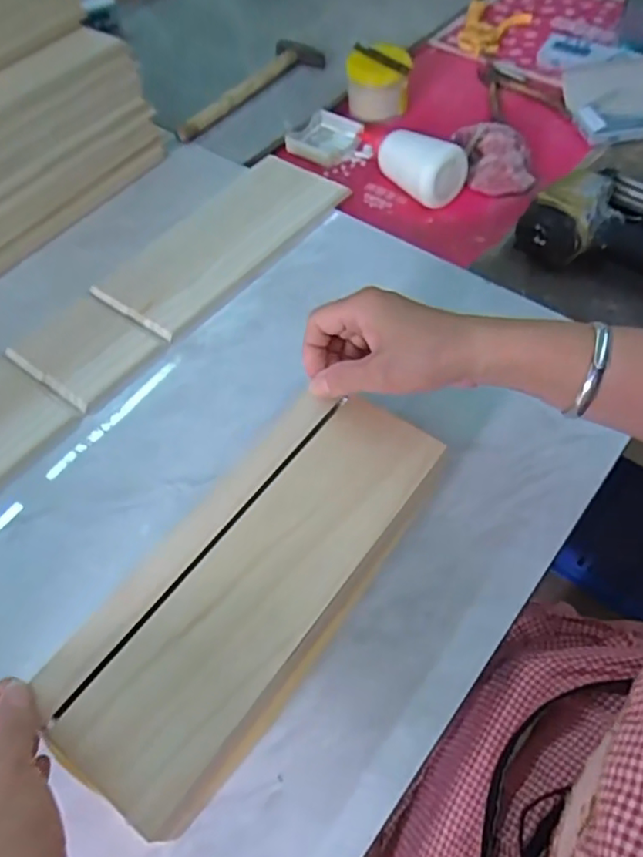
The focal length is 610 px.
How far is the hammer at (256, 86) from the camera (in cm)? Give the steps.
Edge pixels: (177, 132), (322, 52)
True size across the line of sight ≈ 21.4 cm
Apparent size = √((322 − 177)² + (132 − 52)²) = 166 px
Distance = focal length × true size ÷ apparent size = 610 × 21.4 ÷ 166 = 78.6 cm
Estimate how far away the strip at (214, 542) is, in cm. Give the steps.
Edge pixels: (341, 400), (52, 721)
True size across the line of sight ≈ 27.3 cm
Apparent size = √((341 − 52)² + (721 − 400)²) = 432 px
Distance = focal length × true size ÷ apparent size = 610 × 27.3 ÷ 432 = 38.5 cm
